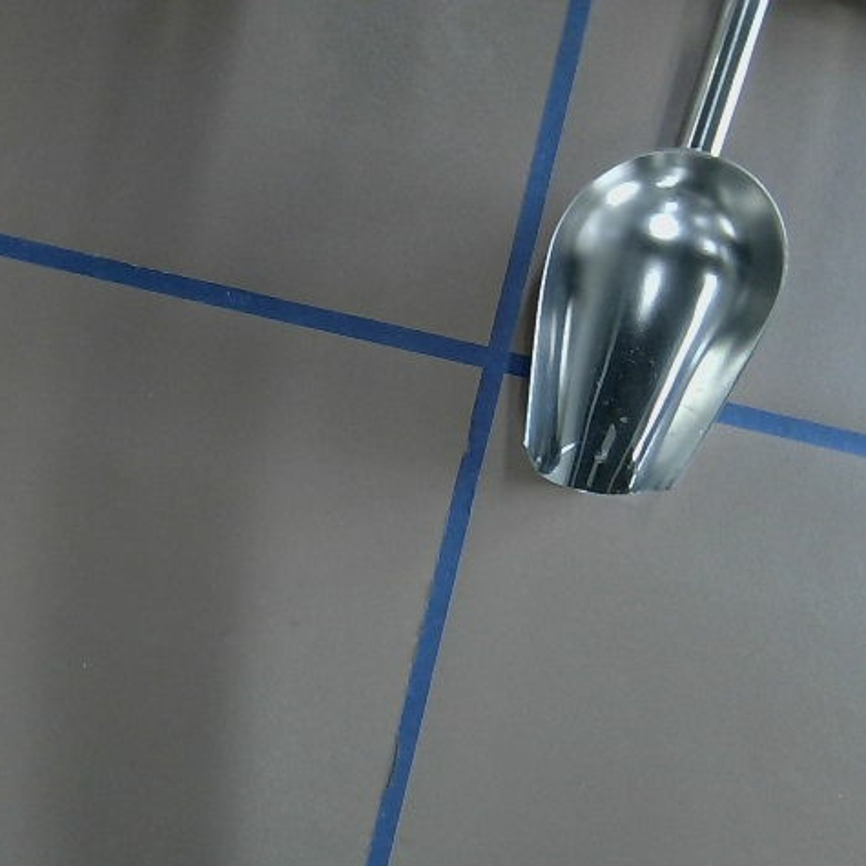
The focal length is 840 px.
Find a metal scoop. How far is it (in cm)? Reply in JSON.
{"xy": [651, 347], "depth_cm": 35.6}
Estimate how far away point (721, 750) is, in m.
0.392
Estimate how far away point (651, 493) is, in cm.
38.8
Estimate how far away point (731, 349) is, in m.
0.352
